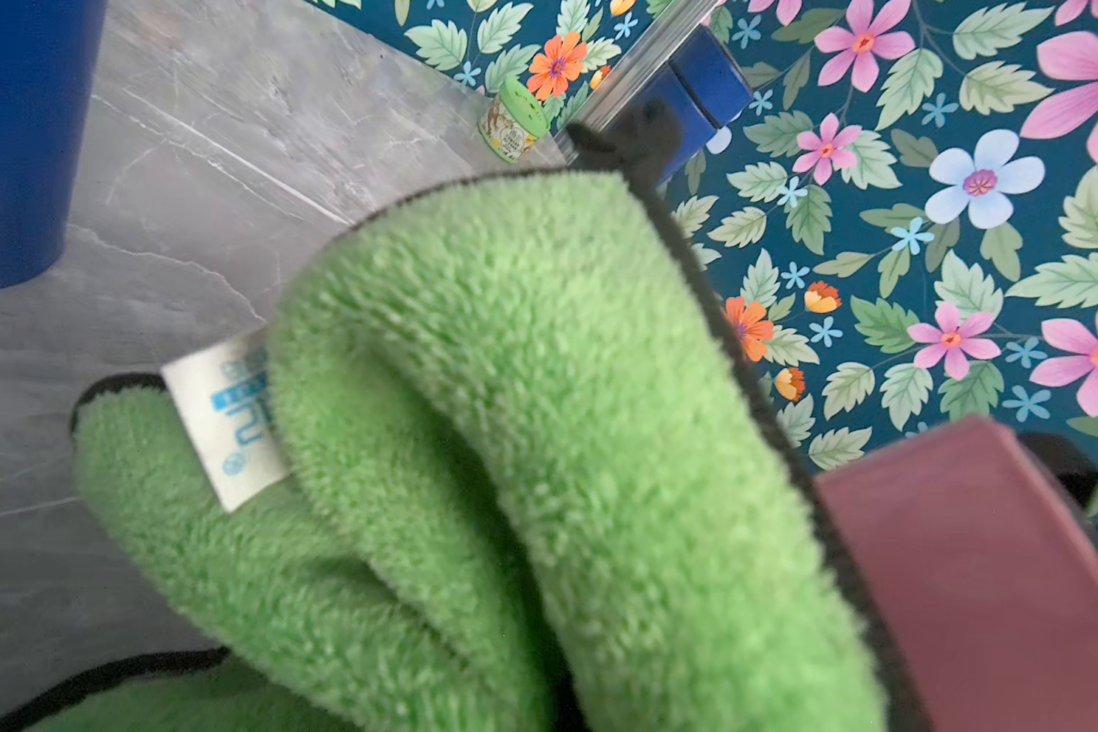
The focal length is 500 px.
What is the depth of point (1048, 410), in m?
0.47
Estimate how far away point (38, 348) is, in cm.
18.3
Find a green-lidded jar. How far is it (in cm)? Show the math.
Pixel: (516, 123)
Edge pixels: (487, 143), (535, 99)
Size in pixels = sqrt((535 - 487)^2 + (143 - 99)^2) = 65 px
Real size: about 7.1 cm
Depth = focal length * real size / size in pixels = 500 * 7.1 / 65 = 54.6 cm
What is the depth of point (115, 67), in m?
0.26
